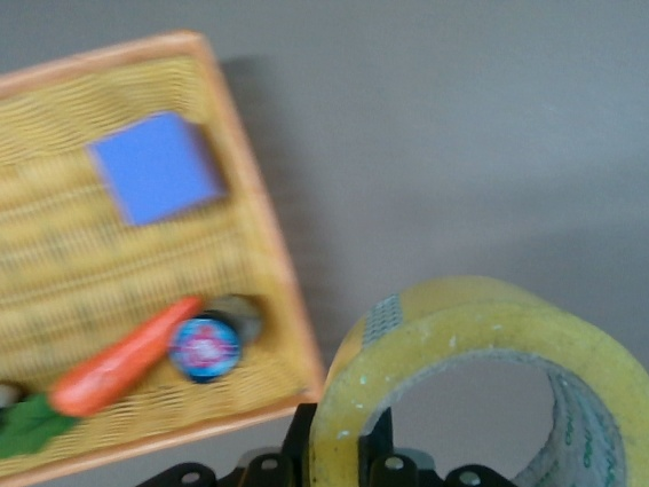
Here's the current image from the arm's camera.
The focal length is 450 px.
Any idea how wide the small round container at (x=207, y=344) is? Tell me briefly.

4.1 centimetres

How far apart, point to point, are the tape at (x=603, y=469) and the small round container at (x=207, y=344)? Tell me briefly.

Looks like 25.0 centimetres.

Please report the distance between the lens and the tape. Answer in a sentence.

Its depth is about 14.2 centimetres.

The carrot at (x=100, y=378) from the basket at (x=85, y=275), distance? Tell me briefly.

Roughly 8.9 centimetres in a straight line.

